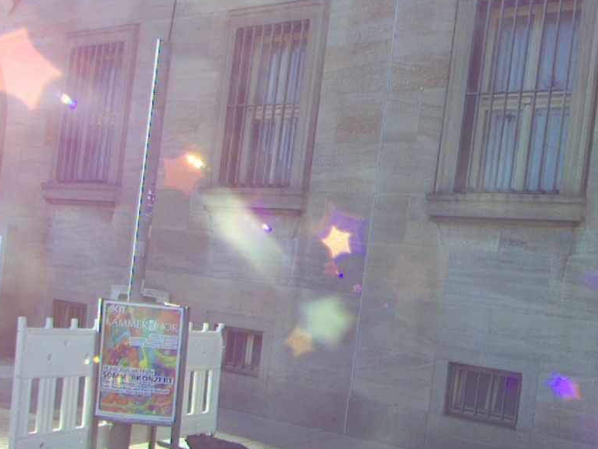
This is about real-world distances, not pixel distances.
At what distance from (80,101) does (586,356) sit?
8568 mm

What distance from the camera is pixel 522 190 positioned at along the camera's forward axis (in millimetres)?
7609

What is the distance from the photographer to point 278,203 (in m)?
9.20

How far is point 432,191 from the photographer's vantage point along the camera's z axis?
7.99 metres

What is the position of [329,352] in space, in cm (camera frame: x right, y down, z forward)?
(35, 137, 850)

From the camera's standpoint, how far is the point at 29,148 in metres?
12.8

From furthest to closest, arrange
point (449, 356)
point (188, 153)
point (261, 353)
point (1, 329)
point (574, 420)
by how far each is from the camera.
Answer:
1. point (1, 329)
2. point (188, 153)
3. point (261, 353)
4. point (449, 356)
5. point (574, 420)

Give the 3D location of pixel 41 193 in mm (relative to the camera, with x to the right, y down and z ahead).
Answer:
(-3820, -392, 12409)

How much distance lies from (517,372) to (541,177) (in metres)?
1.81

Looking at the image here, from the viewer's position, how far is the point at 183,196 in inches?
409

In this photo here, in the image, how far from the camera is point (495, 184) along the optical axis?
7873 mm

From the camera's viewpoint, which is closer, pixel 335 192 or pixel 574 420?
pixel 574 420

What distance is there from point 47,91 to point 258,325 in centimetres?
564

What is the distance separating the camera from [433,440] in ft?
24.5

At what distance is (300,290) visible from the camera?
888 cm

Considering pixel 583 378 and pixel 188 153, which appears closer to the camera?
pixel 583 378

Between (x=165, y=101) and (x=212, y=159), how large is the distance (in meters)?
3.77

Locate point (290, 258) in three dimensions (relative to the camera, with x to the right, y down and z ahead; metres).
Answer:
(-0.08, 0.38, 9.09)

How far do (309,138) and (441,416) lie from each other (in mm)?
3512

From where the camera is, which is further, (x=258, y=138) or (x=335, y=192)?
(x=258, y=138)

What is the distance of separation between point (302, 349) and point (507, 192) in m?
2.92

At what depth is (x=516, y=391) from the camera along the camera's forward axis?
727 cm

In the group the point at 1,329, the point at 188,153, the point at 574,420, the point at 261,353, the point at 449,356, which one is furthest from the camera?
the point at 1,329
